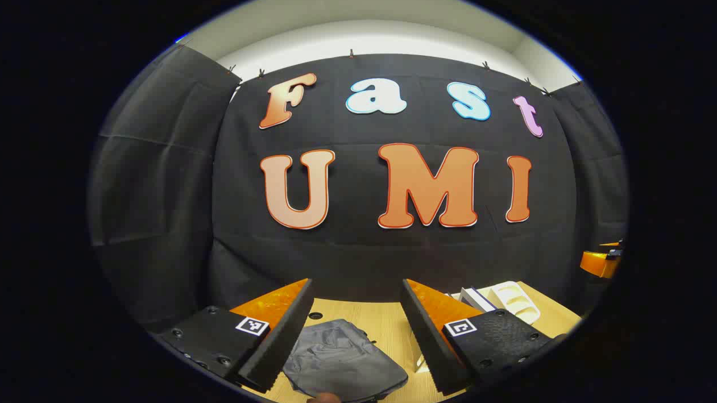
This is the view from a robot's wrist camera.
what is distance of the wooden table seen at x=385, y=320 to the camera ~0.554 m
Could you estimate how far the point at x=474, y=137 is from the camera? ~0.530 m
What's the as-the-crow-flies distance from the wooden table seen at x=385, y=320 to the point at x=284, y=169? ~0.783 m
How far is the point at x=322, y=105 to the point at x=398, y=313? ~1.001 m
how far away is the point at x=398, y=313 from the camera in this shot ~0.590 m
